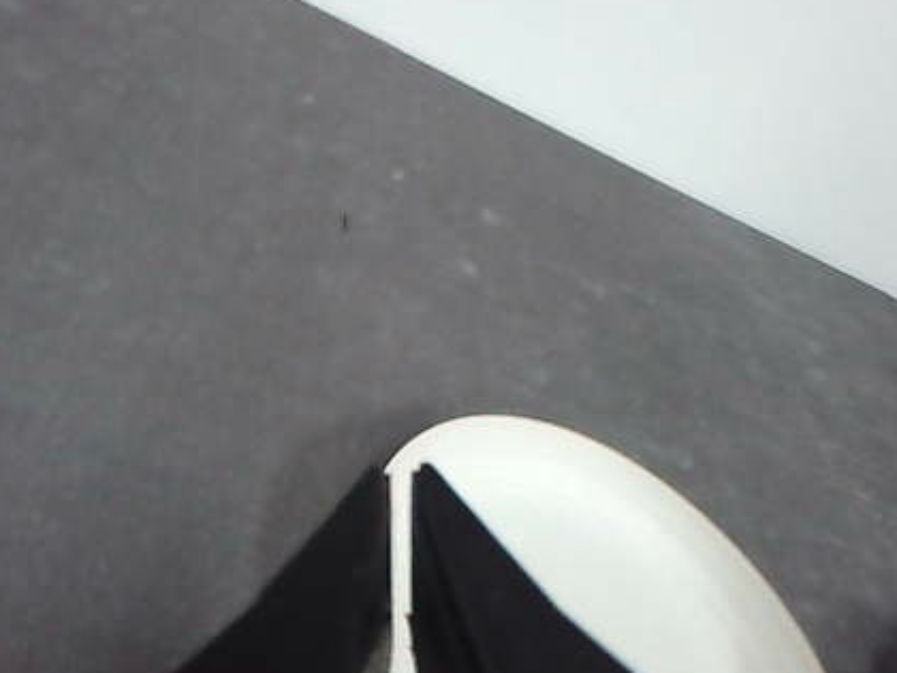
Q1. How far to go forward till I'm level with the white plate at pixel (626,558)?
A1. 234 mm.

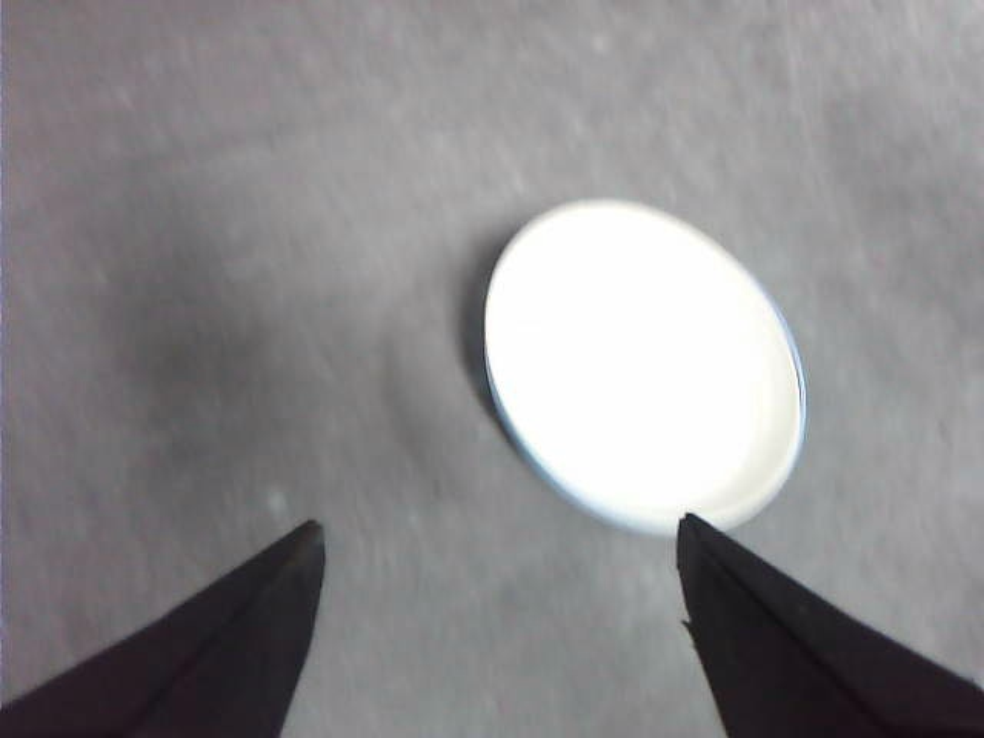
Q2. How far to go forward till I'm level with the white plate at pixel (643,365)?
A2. 301 mm.

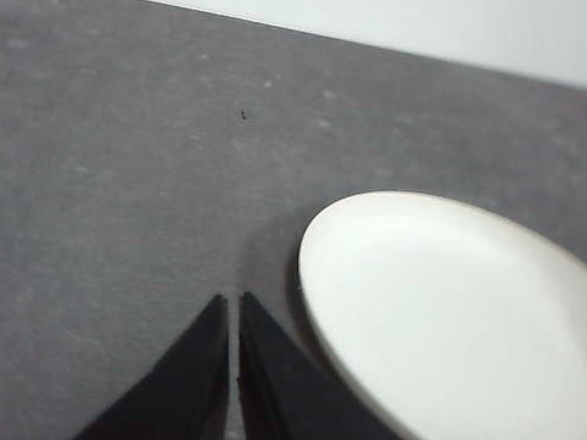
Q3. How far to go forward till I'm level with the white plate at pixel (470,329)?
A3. 156 mm.

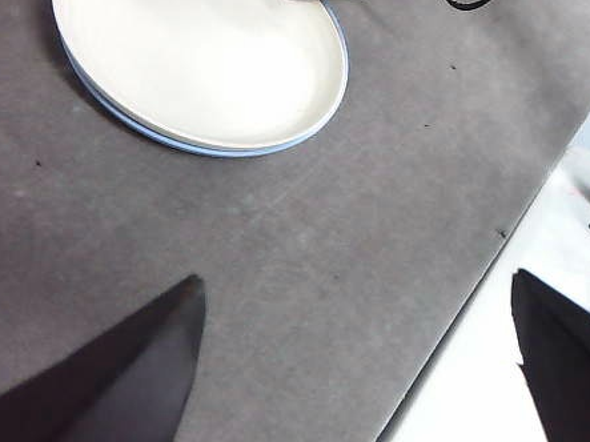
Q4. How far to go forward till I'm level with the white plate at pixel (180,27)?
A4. 338 mm.

